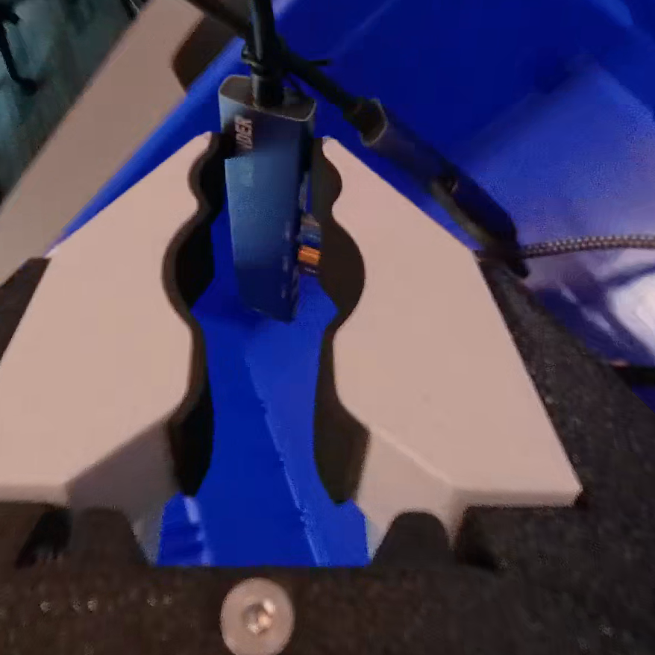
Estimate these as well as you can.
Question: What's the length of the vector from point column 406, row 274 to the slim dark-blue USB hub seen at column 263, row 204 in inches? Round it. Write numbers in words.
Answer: two inches

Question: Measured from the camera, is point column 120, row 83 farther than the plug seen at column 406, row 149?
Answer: yes

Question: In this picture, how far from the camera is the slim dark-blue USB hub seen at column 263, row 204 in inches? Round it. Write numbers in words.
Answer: six inches

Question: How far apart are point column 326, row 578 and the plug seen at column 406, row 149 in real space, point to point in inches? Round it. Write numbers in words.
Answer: four inches

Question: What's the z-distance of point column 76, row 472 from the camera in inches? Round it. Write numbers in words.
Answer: three inches

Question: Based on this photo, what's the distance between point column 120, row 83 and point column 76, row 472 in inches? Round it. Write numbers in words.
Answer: fifteen inches

